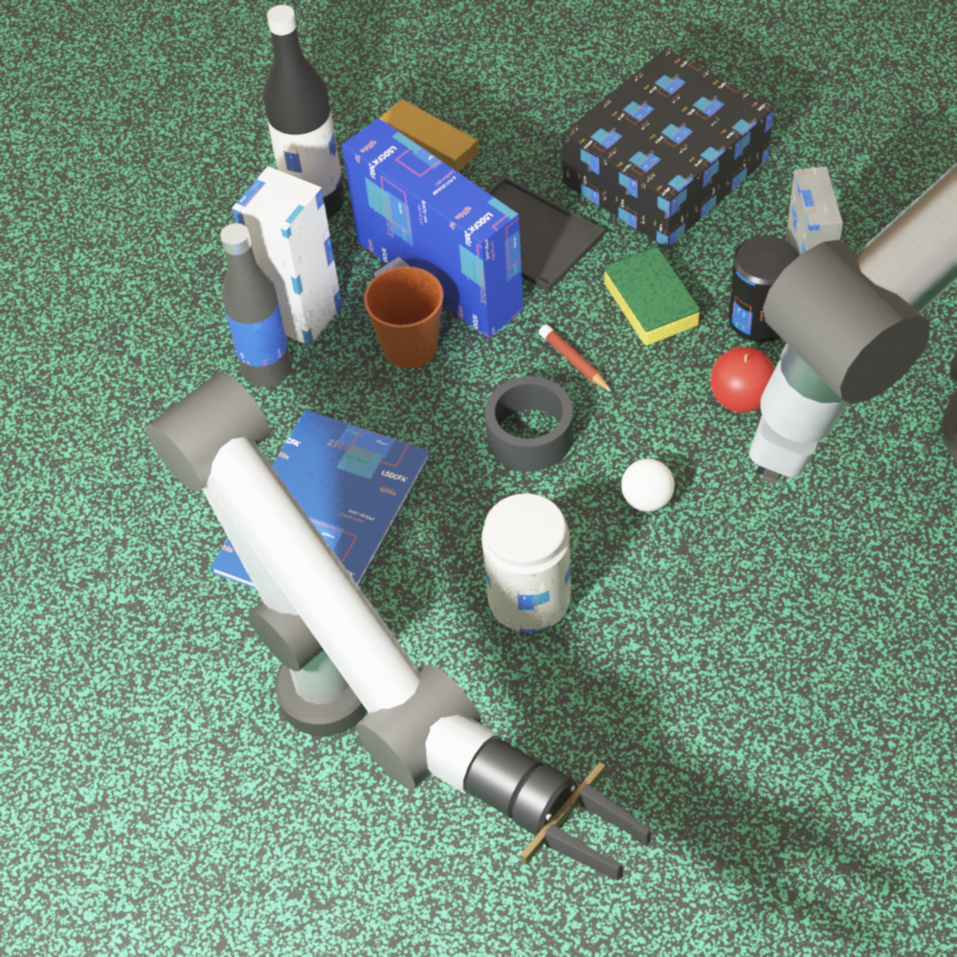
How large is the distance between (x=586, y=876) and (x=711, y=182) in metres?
0.883

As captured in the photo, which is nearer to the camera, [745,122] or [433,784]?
[433,784]

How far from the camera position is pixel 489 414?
204.3 centimetres

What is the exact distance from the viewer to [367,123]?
2383mm

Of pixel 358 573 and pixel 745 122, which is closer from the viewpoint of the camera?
pixel 358 573

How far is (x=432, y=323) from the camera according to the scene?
82.15 inches

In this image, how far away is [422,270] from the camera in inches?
83.15

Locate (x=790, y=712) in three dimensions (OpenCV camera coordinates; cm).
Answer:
(31.7, 23.8, 186.7)

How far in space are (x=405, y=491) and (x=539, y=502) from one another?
0.745 ft

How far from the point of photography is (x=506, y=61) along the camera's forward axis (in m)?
2.435

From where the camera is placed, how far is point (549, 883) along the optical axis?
1776 mm

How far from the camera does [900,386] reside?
2.095 metres

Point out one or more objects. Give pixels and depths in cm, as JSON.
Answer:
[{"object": "sponge", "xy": [652, 296], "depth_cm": 215.2}, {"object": "ball", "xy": [648, 484], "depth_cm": 197.3}]

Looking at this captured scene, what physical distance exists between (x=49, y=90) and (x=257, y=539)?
3.603ft

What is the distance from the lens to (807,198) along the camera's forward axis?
203.5 cm

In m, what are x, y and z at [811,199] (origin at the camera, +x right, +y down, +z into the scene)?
(0.368, -0.309, 2.034)

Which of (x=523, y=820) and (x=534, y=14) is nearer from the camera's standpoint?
(x=523, y=820)

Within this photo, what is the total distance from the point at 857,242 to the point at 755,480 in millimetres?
377
